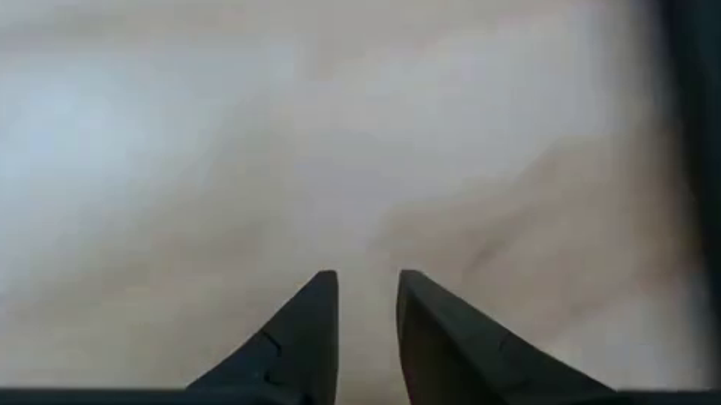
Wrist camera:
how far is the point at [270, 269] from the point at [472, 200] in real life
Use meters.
~0.067 meters
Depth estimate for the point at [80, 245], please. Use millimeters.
~120 millimeters
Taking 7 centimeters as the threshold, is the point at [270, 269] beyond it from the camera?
Yes
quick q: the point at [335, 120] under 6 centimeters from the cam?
No
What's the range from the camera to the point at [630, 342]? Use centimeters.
~18.0 centimeters
